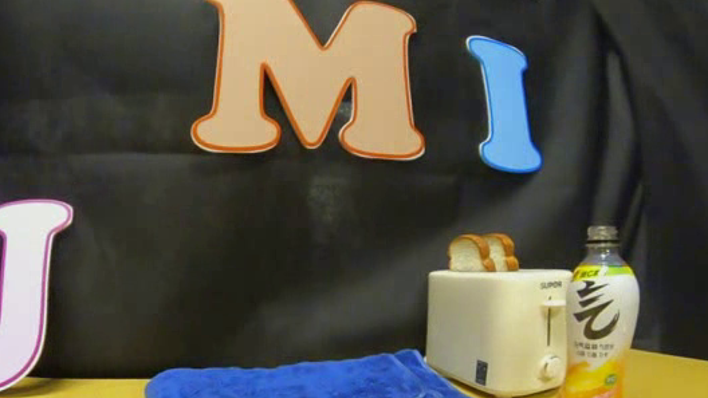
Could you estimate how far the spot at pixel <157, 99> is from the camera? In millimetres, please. 522 millimetres.
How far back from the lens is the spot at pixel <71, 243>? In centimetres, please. 47.4 centimetres.
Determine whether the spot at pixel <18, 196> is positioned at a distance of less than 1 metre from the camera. Yes.
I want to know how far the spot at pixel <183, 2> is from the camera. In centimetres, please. 53.8 centimetres.
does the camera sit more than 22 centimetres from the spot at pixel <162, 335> Yes.
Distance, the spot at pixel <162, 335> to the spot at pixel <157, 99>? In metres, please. 0.367 metres.
